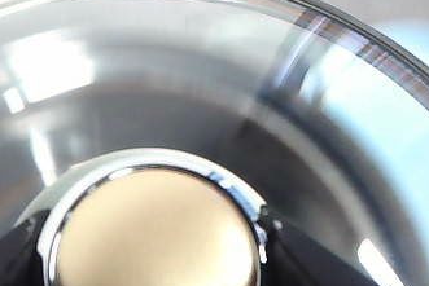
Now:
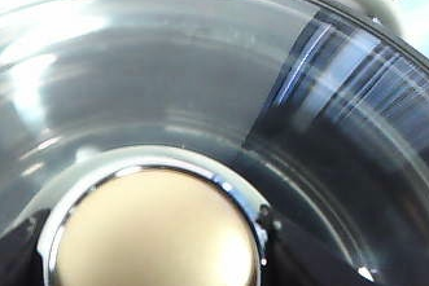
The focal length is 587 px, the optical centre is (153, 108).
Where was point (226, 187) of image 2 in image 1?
moved
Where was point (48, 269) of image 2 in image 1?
moved
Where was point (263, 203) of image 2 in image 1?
on the gripper
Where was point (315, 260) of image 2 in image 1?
on the gripper
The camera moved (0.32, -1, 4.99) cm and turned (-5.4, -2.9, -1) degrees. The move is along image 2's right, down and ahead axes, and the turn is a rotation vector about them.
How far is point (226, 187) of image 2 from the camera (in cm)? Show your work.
Match in image 1: it moved, so can't triangulate
Depth by eye ≈ 10.7 cm
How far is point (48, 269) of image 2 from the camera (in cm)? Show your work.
Match in image 1: it moved, so can't triangulate
Depth by eye ≈ 10.5 cm
